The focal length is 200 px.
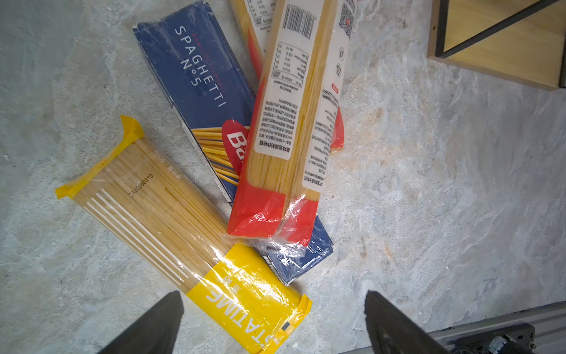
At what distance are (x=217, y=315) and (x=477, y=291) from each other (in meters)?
0.453

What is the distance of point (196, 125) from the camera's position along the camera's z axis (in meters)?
0.181

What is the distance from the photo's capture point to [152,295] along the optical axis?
0.694 feet

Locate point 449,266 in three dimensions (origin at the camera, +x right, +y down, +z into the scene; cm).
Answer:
(29.2, 12.9, 33.1)

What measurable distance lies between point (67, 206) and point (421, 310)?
0.489 metres

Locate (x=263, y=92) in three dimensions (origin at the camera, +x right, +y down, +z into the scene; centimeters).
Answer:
(-1.1, -7.7, 17.9)

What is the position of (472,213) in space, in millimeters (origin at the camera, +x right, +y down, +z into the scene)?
(335, 45, 336)

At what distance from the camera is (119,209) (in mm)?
176

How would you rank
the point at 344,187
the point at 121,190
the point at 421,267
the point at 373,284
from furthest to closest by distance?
the point at 421,267 > the point at 373,284 > the point at 344,187 > the point at 121,190

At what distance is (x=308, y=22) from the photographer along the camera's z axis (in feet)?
0.590

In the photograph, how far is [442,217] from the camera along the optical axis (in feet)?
1.044

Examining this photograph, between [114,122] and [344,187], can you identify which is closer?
[114,122]

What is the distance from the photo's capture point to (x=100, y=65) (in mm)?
184

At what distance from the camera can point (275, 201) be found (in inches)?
7.09

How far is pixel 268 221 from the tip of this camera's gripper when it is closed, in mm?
89

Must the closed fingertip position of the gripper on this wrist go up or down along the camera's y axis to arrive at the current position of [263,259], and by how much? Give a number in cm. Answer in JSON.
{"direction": "down", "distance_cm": 2.9}

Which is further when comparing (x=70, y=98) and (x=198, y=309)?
(x=198, y=309)

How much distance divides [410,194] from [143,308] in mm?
370

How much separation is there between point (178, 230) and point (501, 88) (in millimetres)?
525

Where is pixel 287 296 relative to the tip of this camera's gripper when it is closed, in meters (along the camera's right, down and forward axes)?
(0.014, 0.072, 0.134)

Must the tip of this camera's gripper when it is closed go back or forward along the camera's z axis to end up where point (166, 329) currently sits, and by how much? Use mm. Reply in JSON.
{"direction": "back", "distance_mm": 21}

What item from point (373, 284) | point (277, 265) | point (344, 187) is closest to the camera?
point (277, 265)

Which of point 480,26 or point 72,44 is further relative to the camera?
point 480,26

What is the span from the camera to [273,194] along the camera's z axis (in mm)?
179

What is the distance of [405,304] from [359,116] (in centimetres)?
28.2

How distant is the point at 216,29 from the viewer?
183mm

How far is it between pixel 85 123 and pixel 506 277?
0.682m
